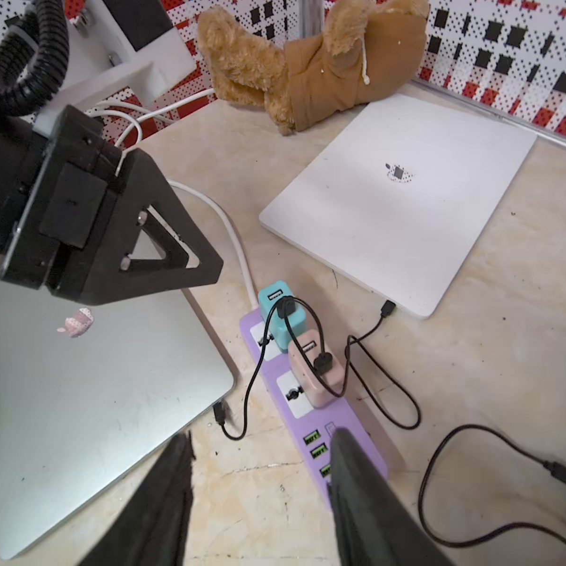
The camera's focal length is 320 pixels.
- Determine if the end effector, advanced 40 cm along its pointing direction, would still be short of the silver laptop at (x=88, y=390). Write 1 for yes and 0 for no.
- 0
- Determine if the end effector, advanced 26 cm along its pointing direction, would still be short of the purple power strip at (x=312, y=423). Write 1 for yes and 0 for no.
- 0
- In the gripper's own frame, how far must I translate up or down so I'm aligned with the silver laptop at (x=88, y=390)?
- The gripper's vertical error to the silver laptop at (x=88, y=390), expressed in its own frame, is 13.3 cm down.
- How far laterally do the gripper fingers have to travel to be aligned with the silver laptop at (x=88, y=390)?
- Just about 15.9 cm left.
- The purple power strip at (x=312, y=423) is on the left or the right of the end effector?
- From what I can see, right.
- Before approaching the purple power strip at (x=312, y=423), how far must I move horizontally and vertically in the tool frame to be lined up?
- Move the gripper 4.2 cm right and 11.1 cm down.
